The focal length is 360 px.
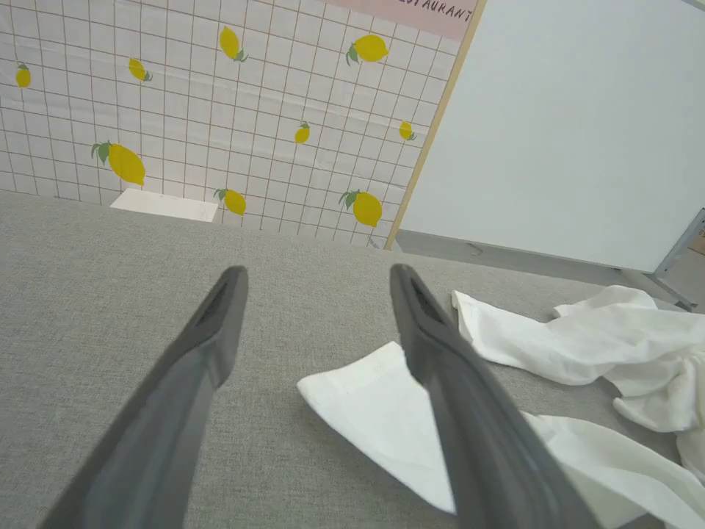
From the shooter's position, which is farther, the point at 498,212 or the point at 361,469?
the point at 498,212

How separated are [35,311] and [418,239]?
1.152 metres

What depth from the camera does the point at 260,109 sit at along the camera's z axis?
0.760 meters

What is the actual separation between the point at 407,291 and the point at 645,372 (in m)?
0.306

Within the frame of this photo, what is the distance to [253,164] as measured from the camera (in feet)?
2.708

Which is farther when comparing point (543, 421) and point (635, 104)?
point (635, 104)

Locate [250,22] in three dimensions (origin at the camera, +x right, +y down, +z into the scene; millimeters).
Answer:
(-200, -478, 664)

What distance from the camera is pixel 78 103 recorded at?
679 millimetres

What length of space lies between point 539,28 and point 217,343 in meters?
1.178

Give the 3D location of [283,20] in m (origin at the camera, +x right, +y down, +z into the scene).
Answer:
(-0.134, -0.483, 0.676)

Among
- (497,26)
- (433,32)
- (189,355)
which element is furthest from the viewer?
(497,26)

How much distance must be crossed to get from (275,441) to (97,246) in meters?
0.227

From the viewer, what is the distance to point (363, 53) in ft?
2.417

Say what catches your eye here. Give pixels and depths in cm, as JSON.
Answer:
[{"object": "garment", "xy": [643, 345], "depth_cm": 30.0}]

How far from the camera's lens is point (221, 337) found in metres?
0.083

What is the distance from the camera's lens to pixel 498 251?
135.7 centimetres

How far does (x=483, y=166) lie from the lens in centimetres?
113.8

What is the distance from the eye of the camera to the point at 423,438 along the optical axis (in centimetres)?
21.7
